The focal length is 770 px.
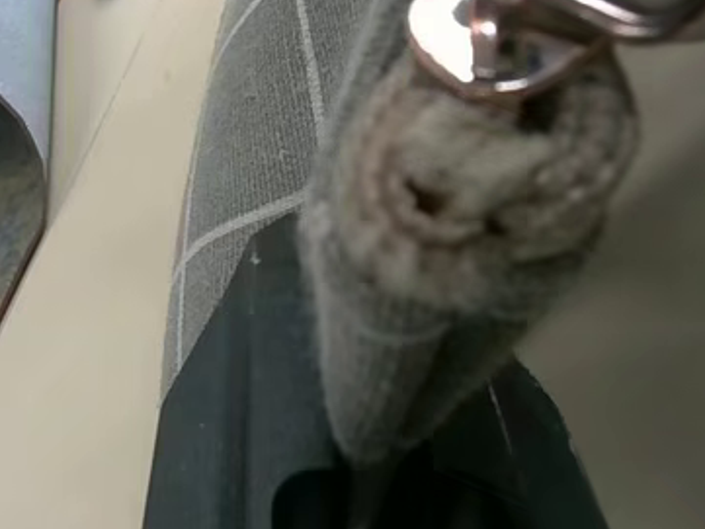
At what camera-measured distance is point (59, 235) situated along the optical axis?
25.5 cm

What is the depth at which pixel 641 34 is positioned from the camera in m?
0.05

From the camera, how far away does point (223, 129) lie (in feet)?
0.40

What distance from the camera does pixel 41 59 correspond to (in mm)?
293

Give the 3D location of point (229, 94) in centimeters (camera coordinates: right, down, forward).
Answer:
(-2.0, -2.8, 12.1)

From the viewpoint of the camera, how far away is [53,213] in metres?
0.26

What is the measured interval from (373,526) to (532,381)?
0.02 meters

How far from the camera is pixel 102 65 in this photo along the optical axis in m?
0.28

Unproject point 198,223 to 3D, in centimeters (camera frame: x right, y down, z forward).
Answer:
(-2.5, -0.7, 12.0)

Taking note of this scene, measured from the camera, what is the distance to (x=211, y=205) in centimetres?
11.6

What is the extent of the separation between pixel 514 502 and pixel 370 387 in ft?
0.05

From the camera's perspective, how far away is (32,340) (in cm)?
24.3

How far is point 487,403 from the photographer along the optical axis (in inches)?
2.68

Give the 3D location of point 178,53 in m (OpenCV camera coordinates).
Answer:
(-0.058, -0.071, 0.248)

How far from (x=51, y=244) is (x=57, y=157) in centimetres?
4.1

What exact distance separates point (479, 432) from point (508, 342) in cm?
1.2
